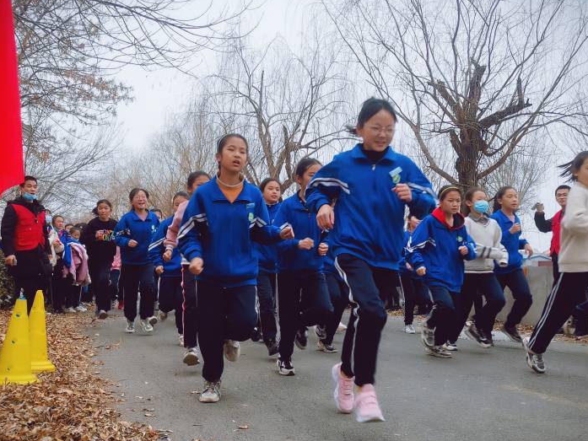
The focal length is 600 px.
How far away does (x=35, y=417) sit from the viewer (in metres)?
4.31

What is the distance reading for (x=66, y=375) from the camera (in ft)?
20.4

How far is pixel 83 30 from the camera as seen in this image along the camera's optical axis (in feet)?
25.7

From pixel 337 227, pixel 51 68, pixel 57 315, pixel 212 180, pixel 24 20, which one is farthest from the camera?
pixel 57 315

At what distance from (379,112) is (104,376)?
4137 mm

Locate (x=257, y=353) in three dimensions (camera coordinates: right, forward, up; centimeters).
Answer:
(-50, 825, -183)

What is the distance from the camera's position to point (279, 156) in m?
27.7

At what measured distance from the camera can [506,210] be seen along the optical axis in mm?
9293

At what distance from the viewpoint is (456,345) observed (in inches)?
357

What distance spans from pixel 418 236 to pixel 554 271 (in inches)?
103

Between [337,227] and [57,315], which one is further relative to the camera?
[57,315]

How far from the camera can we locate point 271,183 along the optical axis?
27.5 feet

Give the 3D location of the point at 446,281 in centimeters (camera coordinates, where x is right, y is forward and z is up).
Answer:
(203, 799, -81)

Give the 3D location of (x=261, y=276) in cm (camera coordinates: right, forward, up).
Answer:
(-44, 802, -75)

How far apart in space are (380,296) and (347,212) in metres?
0.68

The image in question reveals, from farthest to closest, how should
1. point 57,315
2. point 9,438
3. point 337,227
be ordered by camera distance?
point 57,315
point 337,227
point 9,438

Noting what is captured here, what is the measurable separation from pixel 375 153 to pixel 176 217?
3239 millimetres

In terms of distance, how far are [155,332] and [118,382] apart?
179 inches

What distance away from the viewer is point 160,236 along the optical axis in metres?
9.67

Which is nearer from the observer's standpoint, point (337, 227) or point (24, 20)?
point (337, 227)

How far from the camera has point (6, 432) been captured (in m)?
3.77

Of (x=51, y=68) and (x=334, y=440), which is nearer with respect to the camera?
(x=334, y=440)

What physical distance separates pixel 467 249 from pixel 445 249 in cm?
29
